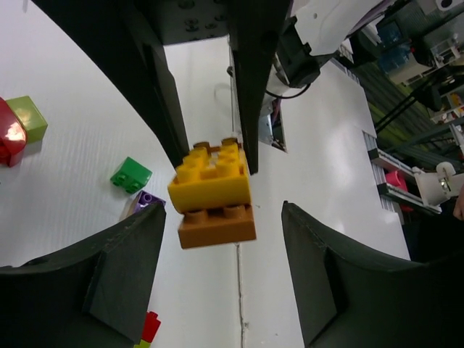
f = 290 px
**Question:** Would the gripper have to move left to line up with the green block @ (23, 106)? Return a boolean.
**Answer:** true

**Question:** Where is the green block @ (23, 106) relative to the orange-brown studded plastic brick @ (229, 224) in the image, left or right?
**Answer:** left

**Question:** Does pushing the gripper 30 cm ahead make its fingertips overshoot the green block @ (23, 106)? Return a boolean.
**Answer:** true

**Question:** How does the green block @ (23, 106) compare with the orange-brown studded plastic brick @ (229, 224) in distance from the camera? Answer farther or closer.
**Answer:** farther

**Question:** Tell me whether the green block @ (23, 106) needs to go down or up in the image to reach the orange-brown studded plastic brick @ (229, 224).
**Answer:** down

